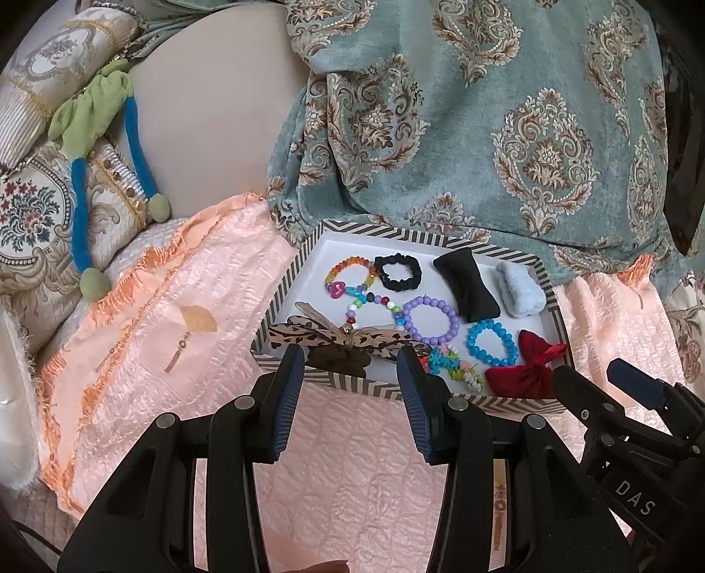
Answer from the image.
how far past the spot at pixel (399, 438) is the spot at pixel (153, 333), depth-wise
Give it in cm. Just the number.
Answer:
7.9
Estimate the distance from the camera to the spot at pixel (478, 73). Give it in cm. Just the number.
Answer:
29.7
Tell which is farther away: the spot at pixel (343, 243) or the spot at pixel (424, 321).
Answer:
spot at pixel (343, 243)
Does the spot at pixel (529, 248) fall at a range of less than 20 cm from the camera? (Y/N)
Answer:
N
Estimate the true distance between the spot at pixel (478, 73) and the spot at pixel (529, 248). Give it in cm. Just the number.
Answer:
30.6
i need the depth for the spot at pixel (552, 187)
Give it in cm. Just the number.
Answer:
34.1
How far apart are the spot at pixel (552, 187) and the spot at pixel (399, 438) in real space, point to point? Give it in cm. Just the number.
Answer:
44.5
